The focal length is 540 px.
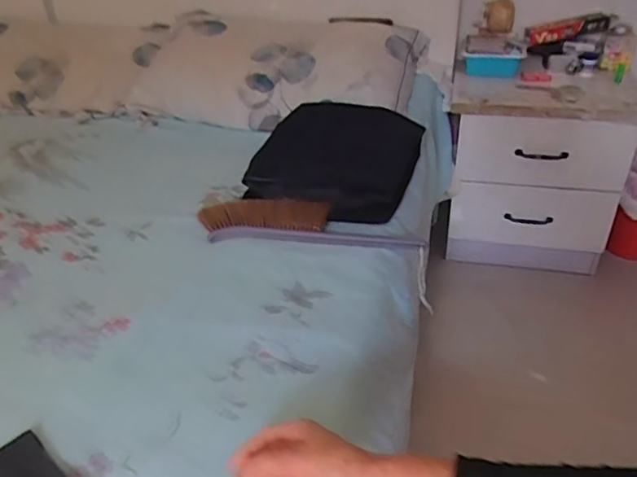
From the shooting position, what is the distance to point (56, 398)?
0.621 meters

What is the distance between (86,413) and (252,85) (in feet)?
2.594

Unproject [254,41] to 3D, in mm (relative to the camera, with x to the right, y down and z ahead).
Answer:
(-147, -454, 1248)

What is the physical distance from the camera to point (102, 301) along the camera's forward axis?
766 mm

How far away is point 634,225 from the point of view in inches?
53.12

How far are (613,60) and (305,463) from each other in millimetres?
1341

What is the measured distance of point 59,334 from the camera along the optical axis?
0.719 m

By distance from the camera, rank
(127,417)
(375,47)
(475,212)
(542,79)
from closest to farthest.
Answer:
(127,417) < (375,47) < (542,79) < (475,212)

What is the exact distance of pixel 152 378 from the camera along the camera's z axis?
644 mm

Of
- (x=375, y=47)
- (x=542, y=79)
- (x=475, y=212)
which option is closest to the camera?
(x=375, y=47)

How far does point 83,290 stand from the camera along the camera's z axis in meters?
0.791

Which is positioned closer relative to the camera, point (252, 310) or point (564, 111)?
point (252, 310)

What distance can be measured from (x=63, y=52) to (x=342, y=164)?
2.995 ft

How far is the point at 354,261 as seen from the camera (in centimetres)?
79.5

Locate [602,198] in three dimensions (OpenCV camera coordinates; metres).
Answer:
(0.693, -0.098, 1.327)

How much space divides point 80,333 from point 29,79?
3.069ft

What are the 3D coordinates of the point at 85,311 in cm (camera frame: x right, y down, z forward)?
(-32.3, 10.1, 75.3)

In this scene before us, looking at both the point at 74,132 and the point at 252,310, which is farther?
the point at 74,132

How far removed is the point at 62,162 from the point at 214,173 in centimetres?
32.4

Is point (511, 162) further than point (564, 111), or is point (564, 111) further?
point (511, 162)

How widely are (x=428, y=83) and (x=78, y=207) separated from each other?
0.814 metres

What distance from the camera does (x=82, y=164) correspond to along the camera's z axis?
109.8 centimetres

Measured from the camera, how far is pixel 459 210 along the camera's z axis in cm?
142.5
